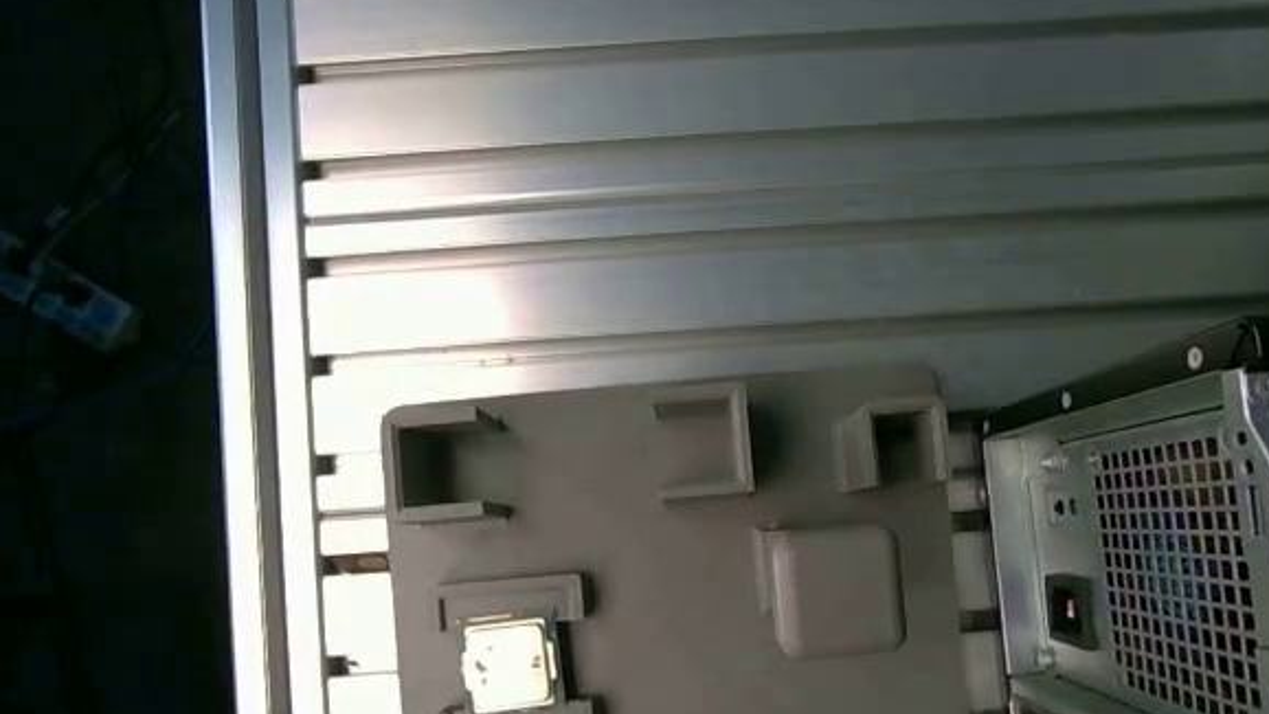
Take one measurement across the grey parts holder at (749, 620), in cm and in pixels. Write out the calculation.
True size ≈ 21.7 cm
Edges: (399, 674), (957, 630)
Apparent size = √((957 − 399)² + (674 − 630)²) = 560 px
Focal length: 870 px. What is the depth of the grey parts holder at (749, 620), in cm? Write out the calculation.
Distance = focal length × true size ÷ apparent size = 870 × 21.7 ÷ 560 = 33.7 cm
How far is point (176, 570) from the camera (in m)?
1.148
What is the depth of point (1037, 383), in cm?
34.8
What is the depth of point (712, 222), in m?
0.350
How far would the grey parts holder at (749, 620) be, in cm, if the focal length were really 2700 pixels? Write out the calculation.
Distance = focal length × true size ÷ apparent size = 2700 × 21.7 ÷ 560 = 104.6 cm
